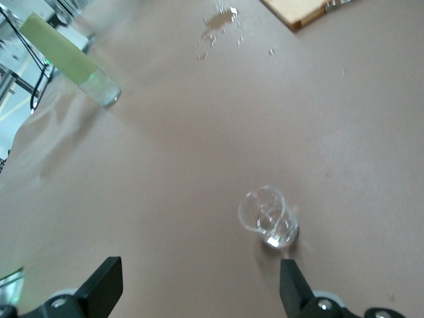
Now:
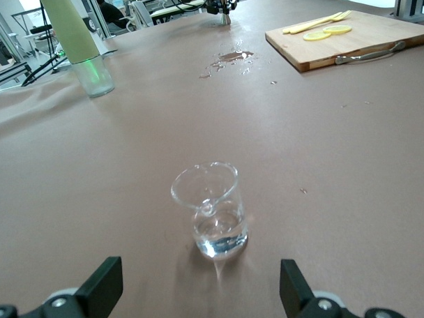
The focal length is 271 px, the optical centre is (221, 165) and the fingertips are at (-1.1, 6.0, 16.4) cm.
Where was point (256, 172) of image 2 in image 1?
[287, 165]
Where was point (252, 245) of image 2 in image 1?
[303, 230]
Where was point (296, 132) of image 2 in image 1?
[308, 114]
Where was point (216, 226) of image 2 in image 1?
[272, 222]
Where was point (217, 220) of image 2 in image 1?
[271, 218]
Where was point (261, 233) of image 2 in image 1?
[306, 219]
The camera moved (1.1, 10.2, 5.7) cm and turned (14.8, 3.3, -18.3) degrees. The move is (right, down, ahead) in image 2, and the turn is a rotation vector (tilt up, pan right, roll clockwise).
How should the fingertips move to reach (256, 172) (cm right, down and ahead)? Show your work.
Match in image 1: (287, 165)
Lens distortion: small
Without the rotation = (287, 165) rotated by (-14.8, -3.3, 18.3) degrees = (259, 254)
Disparity in y = 254 - 172 = 82 px
Pixels from centre = 254 - 165 = 89 px
Depth = (focal length * move down - pixels from centre * move ahead) / disparity = (271 * 10.2 - 89 * 5.7) / 82 = (2764.2 - 507.3) / 82 = 2256.9 / 82 = 27.5 cm
Right of the camera = (x - centre x) * depth / focal length = (256 - 221) * 27.5 / 271 = 3.6 cm
Down from the camera = (y - centre y) * depth / focal length = (172 - 165) * 27.5 / 271 = 0.7 cm
From the fingertips = (right, down, depth) - fingertips = (3.6, 0.7, 27.5) - (-1.1, 6.0, 16.4) = (4.7, -5.3, 11.1) cm
Between the fingers? no
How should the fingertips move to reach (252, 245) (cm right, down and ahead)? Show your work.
Match in image 1: (303, 230)
Lens distortion: small
Without the rotation = (303, 230) rotated by (-14.8, -3.3, 18.3) degrees = (256, 332)
Disparity in y = 332 - 245 = 87 px
Pixels from centre = 332 - 165 = 167 px
Depth = (focal length * move down - pixels from centre * move ahead) / disparity = (271 * 10.2 - 167 * 5.7) / 87 = (2764.2 - 951.9) / 87 = 1812.3 / 87 = 20.8 cm
Right of the camera = (x - centre x) * depth / focal length = (252 - 221) * 20.8 / 271 = 2.4 cm
Down from the camera = (y - centre y) * depth / focal length = (245 - 165) * 20.8 / 271 = 6.1 cm
From the fingertips = (right, down, depth) - fingertips = (2.4, 6.1, 20.8) - (-1.1, 6.0, 16.4) = (3.5, 0.1, 4.4) cm
Between the fingers? no
